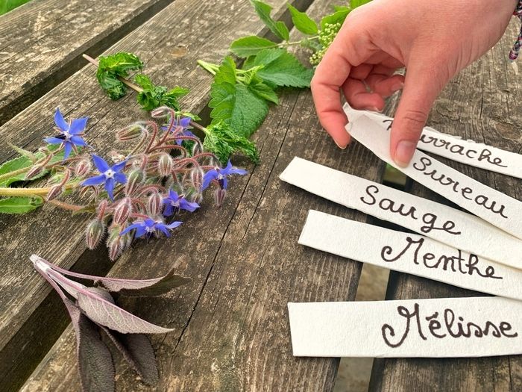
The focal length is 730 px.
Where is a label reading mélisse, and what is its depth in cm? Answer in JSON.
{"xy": [406, 328], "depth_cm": 42.3}
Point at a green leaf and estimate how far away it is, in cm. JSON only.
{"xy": [236, 101], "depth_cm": 56.5}
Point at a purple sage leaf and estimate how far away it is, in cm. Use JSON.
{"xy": [114, 315], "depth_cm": 39.3}
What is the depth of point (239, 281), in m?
0.443
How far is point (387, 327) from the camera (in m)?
0.424
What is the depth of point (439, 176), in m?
0.517
